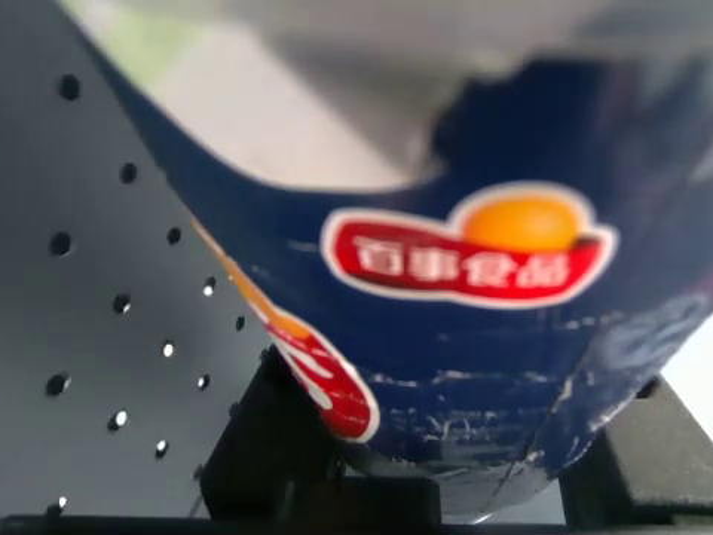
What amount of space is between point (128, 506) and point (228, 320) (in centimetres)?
6.5

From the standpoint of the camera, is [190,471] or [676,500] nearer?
[676,500]

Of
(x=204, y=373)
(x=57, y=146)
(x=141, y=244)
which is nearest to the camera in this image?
(x=57, y=146)

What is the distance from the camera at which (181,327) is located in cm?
15.9

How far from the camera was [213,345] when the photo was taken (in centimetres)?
17.6

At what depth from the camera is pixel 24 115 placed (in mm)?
107

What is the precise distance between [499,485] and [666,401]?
0.03 metres

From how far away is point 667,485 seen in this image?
6.1cm

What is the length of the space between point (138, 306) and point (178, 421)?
4.7cm

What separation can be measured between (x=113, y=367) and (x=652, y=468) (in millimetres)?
132

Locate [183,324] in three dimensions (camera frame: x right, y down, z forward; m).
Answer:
(-0.055, 0.018, 0.160)

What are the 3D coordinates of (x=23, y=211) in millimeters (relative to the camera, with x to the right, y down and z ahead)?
(-71, -12, 110)

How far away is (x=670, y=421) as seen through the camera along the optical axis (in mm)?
69

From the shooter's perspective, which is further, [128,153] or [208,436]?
[208,436]

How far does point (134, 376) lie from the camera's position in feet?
0.48

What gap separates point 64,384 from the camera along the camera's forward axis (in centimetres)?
12.5

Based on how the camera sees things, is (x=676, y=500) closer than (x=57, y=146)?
Yes

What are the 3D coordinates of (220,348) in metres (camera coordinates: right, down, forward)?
(-0.048, 0.029, 0.179)

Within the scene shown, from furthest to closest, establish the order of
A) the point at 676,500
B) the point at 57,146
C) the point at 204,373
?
the point at 204,373 → the point at 57,146 → the point at 676,500

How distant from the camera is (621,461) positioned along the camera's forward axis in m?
0.06

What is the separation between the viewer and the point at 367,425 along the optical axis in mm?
63
